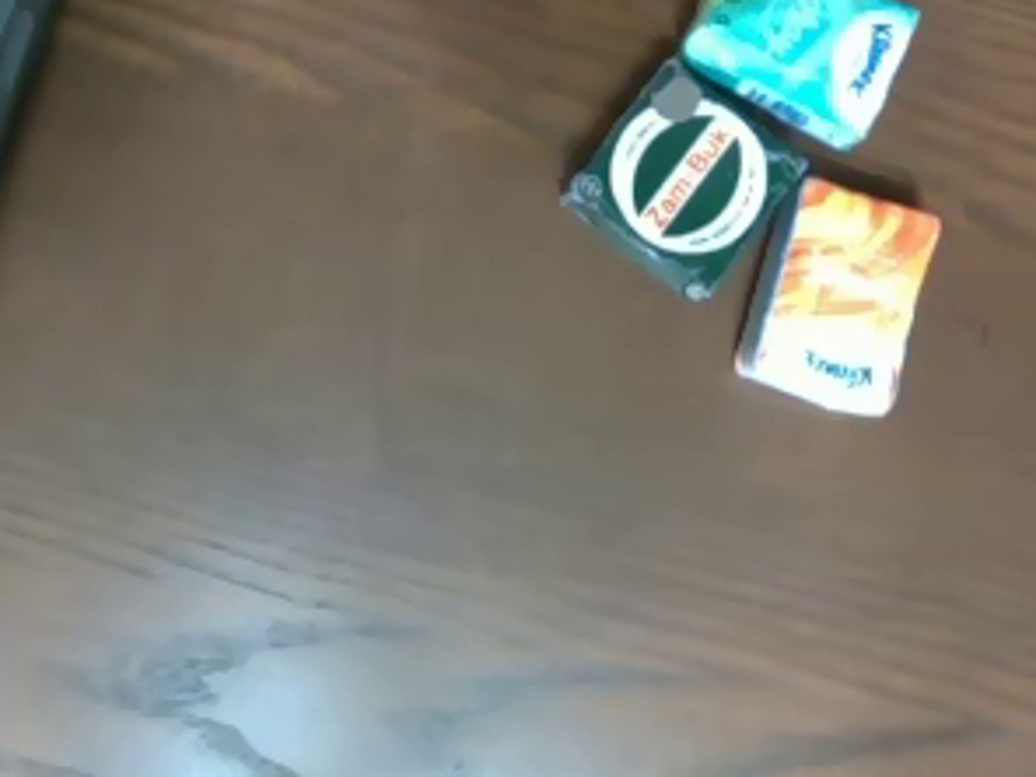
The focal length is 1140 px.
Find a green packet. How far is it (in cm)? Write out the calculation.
Pixel: (684, 183)
Endpoints: (630, 254), (741, 110)
Span in pixels = √((741 − 630)² + (254 − 110)²) = 182 px
Actual span ≈ 6.5 cm
Depth = focal length × actual span / span in pixels = 1140 × 6.5 / 182 = 40.7 cm
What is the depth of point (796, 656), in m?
0.42
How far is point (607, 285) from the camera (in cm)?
42.2
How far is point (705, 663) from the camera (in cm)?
41.4
